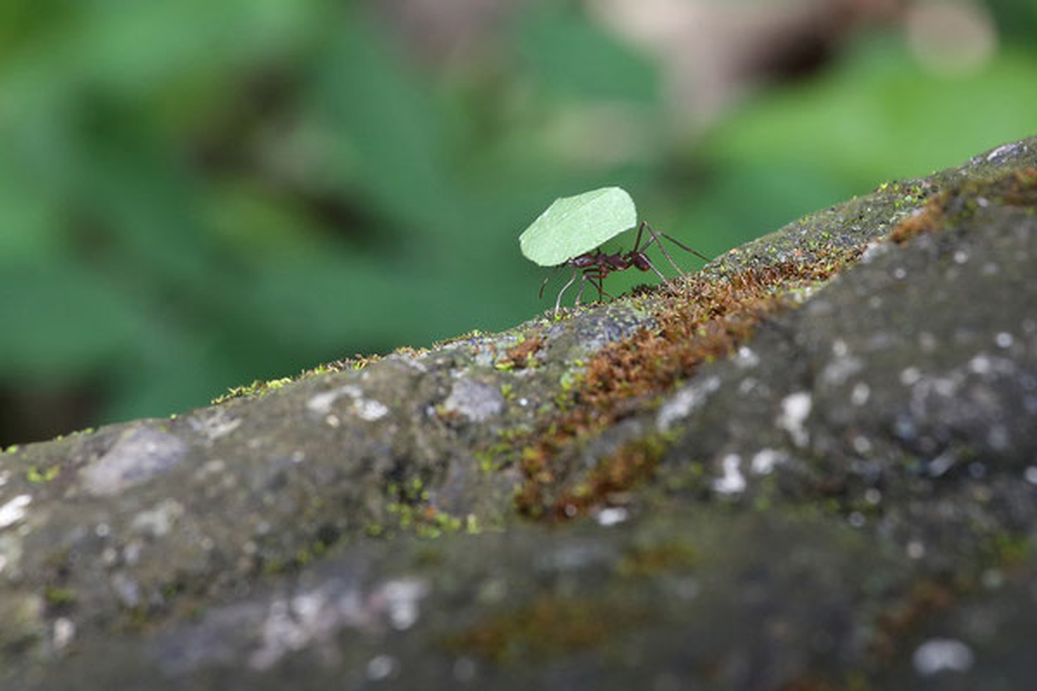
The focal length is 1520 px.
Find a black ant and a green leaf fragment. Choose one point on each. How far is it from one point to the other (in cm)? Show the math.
Black ant: at (614, 263), depth ≈ 18.5 cm
Green leaf fragment: at (578, 225), depth ≈ 16.9 cm
Offset across the image ≈ 0.6 cm
Depth offset = 18.5 - 16.9 = 1.6 cm
Straight-line distance = √(offset across the image² + depth offset²) = √(0.6² + 1.6²) = 1.7 cm
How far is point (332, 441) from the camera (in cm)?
13.8
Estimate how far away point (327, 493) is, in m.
0.13
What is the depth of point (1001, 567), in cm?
11.6
